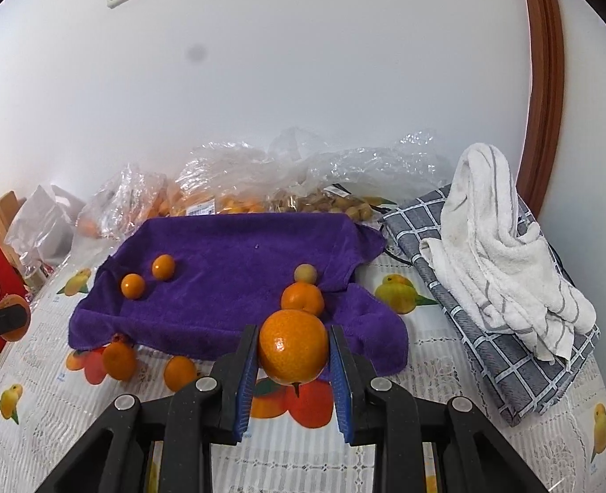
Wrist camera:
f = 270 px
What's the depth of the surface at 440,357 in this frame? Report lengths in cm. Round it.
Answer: roughly 23 cm
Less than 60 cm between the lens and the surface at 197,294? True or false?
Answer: true
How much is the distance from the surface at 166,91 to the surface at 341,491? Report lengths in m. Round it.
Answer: roughly 0.62 m
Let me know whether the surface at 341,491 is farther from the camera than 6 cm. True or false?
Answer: true
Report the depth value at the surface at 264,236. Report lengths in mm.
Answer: roughly 389 mm
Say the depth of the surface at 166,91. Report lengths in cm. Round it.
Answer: roughly 41 cm
